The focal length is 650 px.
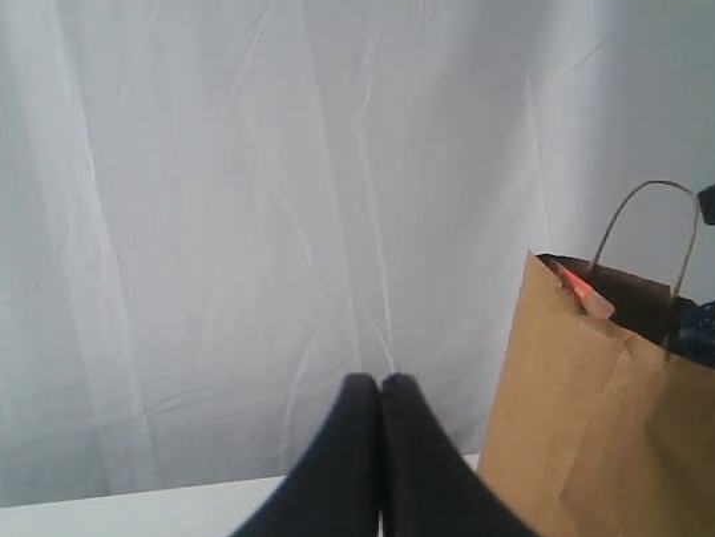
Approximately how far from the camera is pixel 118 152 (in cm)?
75.5

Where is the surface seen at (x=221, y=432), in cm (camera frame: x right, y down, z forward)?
(-16.9, 20.4, 83.0)

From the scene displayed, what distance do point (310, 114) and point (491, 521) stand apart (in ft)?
2.391

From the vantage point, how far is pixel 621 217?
2.758ft

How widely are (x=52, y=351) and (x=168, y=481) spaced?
0.213 metres

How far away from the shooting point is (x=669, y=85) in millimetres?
814

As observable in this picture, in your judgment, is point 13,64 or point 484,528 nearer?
point 484,528

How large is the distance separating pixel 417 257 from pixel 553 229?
17.8 centimetres

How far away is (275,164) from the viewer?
77.4cm

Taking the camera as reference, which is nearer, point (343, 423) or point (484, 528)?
point (484, 528)

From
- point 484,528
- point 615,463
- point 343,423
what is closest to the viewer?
point 484,528

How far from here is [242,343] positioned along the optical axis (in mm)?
811

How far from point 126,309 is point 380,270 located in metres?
0.307

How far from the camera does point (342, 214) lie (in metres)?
0.795

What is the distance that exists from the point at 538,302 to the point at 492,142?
36.3cm

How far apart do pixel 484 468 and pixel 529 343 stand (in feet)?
0.420

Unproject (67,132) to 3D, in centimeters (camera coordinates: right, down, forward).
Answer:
(-32.7, -15.4, 74.6)

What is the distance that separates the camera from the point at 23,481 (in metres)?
0.821

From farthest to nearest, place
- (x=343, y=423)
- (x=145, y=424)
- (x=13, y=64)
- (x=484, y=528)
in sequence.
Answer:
(x=145, y=424)
(x=13, y=64)
(x=343, y=423)
(x=484, y=528)

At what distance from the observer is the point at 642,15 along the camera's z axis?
794 mm

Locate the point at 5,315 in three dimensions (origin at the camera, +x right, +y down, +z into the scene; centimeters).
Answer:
(-40.9, 5.4, 78.0)

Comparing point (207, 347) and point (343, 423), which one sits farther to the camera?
point (207, 347)

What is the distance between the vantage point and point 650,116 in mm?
818
